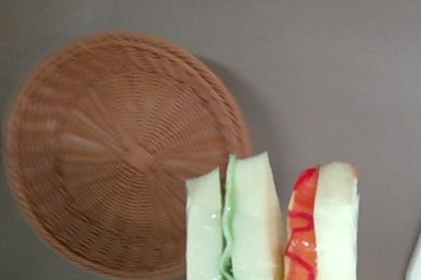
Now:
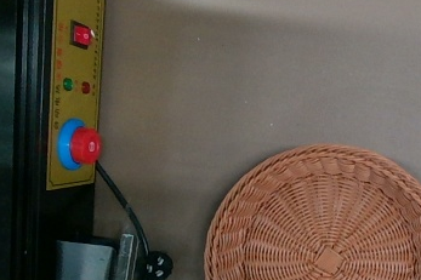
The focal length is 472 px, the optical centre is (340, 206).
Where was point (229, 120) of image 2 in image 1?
[45, 8]
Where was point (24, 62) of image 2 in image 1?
out of view
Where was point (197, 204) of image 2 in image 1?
[12, 94]
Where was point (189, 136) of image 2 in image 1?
[4, 22]
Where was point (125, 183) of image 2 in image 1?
out of view
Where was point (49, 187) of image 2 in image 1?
out of view
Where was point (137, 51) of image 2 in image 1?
out of view
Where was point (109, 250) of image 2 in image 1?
out of view
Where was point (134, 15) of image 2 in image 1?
out of view
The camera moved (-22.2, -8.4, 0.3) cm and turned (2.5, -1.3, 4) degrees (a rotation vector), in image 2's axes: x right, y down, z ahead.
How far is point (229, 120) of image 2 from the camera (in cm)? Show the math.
Same point in image 1: (45, 8)
Lens distortion: small
Without the rotation = (45, 8) rotated by (-2.5, 1.3, -4) degrees = (52, 54)
Shift in x = 52 - 229 = -177 px
Pixels from centre = 52 - 340 = -288 px
Depth = (focal length · move right - pixels from centre · move ahead) / shift = (472 · (-22.2) - (-288) · 0.3) / (-177) = (-10478.4 - (-86.4)) / (-177) = -10392 / (-177) = 58.7 cm
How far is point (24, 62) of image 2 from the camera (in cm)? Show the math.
Same point in image 1: out of view, so can't triangulate
Depth ≈ 45.1 cm
